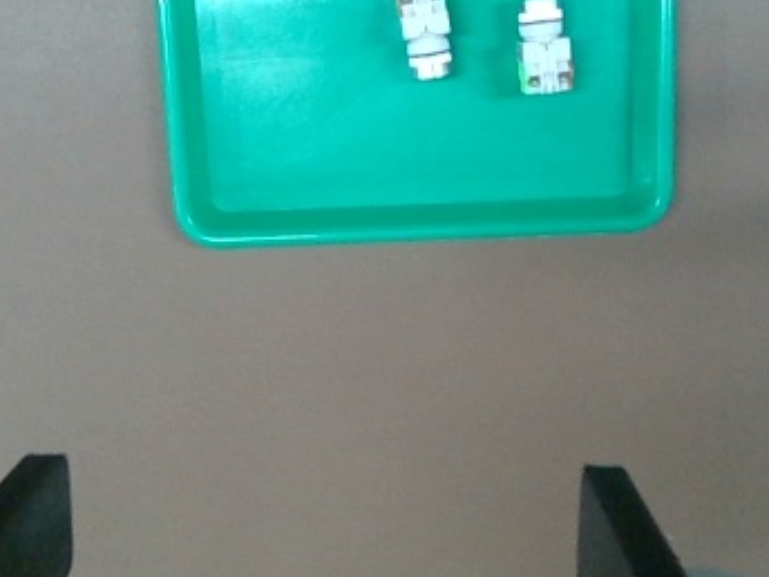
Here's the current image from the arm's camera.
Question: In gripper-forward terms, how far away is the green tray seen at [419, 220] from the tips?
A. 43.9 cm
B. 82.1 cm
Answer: A

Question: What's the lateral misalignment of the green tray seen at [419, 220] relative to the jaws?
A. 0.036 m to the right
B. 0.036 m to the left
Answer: A

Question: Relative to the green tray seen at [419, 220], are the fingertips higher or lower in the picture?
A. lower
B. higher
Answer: A

